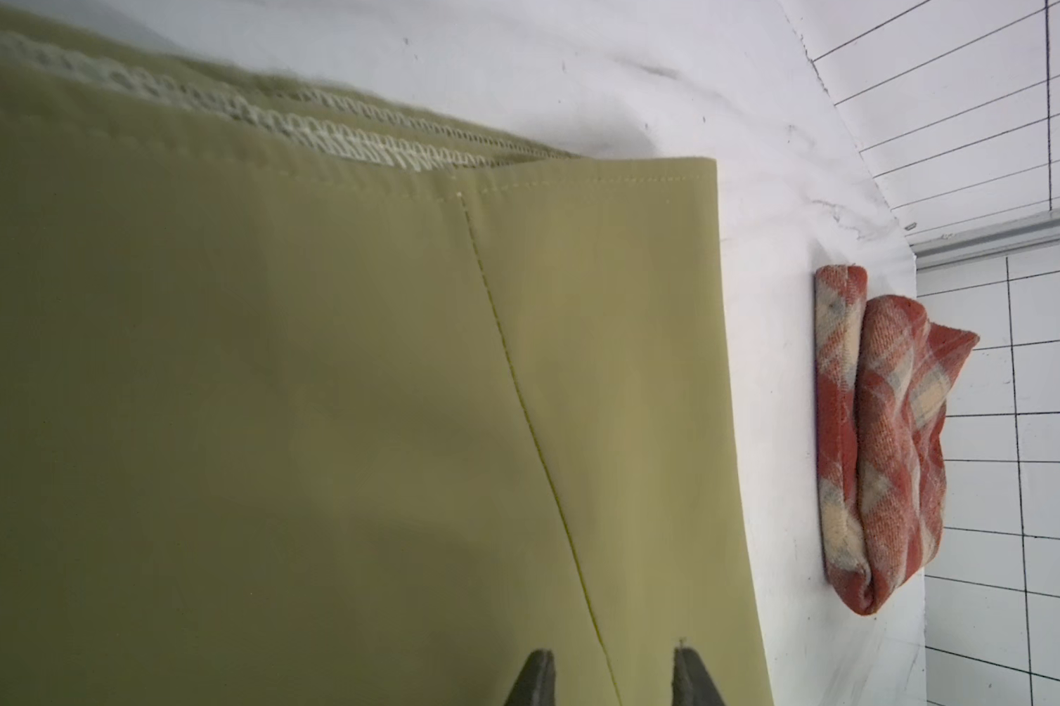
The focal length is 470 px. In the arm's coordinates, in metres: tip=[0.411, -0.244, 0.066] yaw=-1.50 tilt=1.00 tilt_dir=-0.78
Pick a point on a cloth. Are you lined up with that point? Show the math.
Cloth: pixel (887, 357)
Going straight down, the gripper lands at: (499, 631)
Gap right in the picture ≈ 0.287 m
Gap up in the picture ≈ 0.103 m
Picture right, in the arm's axes = (cos(yaw), sin(yaw)) = (cos(-1.50), sin(-1.50)) = (0.071, -0.997)
Picture up, in the arm's axes = (-sin(yaw), cos(yaw)) = (0.997, 0.071)
Move = gap right · picture right + gap up · picture up = 0.287 · (0.071, -0.997) + 0.103 · (0.997, 0.071) = (0.123, -0.279) m
Goal = tip + move = (0.411, -0.244) + (0.123, -0.279) = (0.534, -0.523) m
Length of the move = √(0.123² + (-0.279)²) = 0.305 m
Lined up (within 0.02 m)? 0.305 ≥ 0.02, so no
